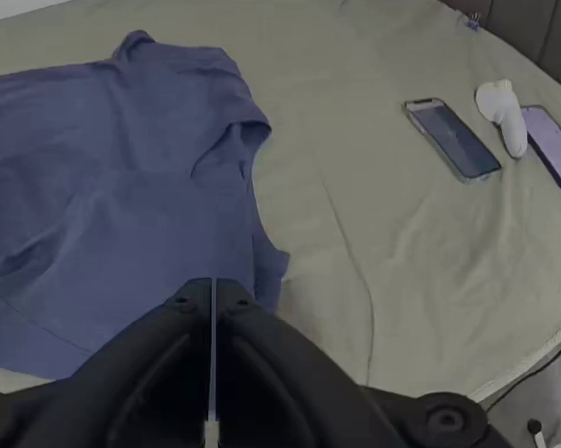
Question: What depth would a depth sensor at the camera report for the spot at (506, 46)?
[A] 232 mm
[B] 1112 mm
[C] 508 mm
Answer: [C] 508 mm

Question: How far into the scene is the spot at (399, 354), counting from the camera?
[A] 344 mm
[B] 166 mm
[C] 239 mm
Answer: [C] 239 mm

Question: From the spot at (15, 383), how far is the spot at (399, 354)?
[A] 515 mm
[B] 270 mm
Answer: [B] 270 mm

Question: What's the z-distance of the spot at (15, 383) from the camera?
[A] 73 mm
[B] 48 mm
[C] 172 mm
[D] 112 mm
Answer: [C] 172 mm

Question: I'd like the distance from the camera to the spot at (286, 345).
[A] 81 mm
[B] 169 mm
Answer: [A] 81 mm

